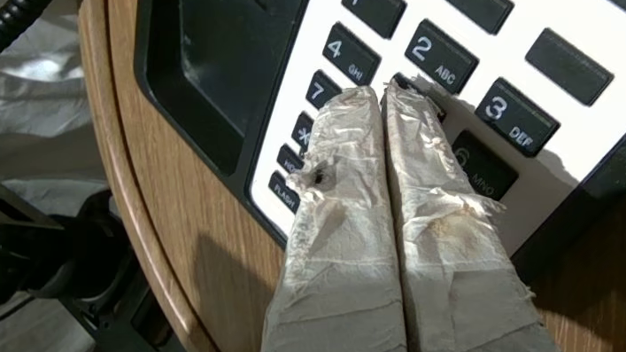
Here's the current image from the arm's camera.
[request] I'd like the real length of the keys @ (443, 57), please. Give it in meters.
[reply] ~0.015 m
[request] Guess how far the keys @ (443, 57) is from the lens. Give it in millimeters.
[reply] ~117 mm
